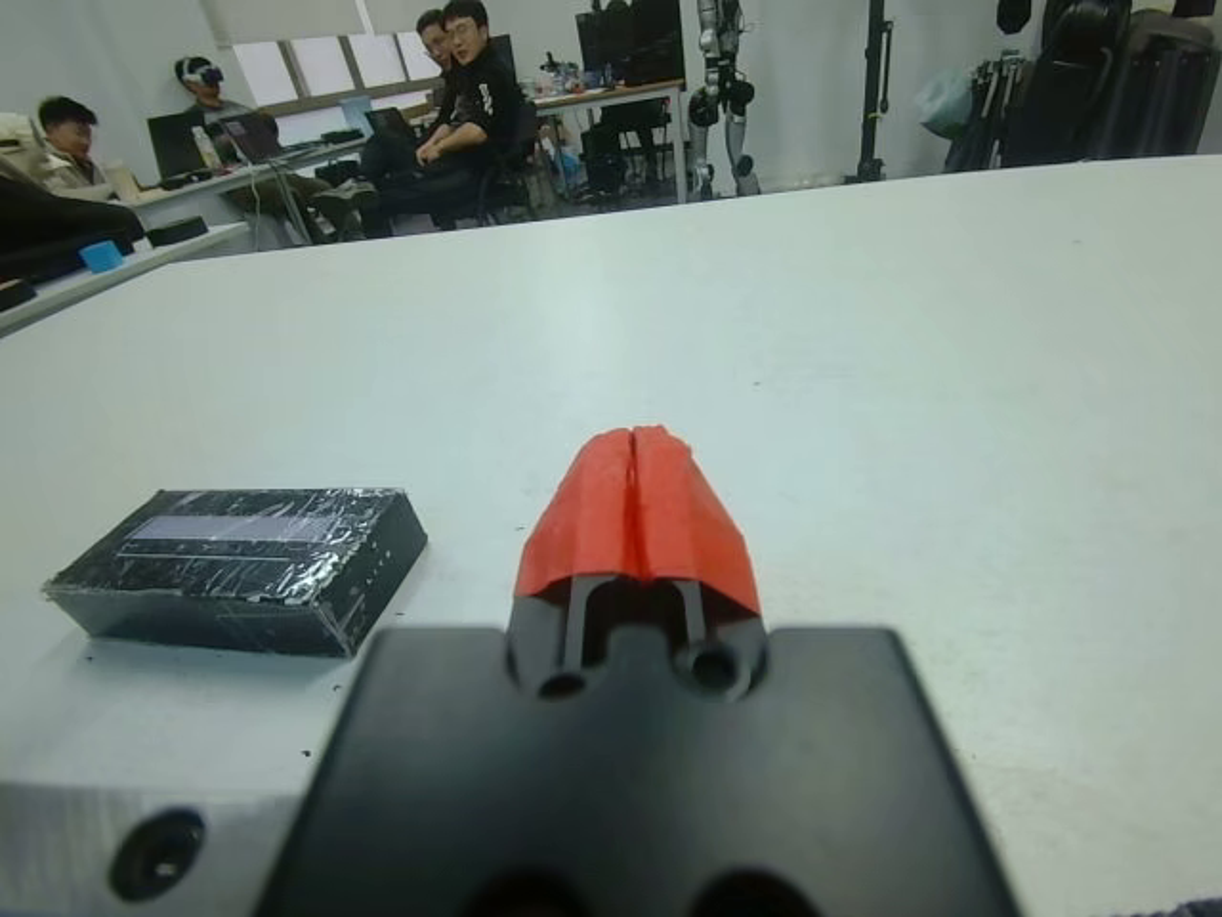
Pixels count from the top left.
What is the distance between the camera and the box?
17.6 cm.
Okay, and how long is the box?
11.5 cm.
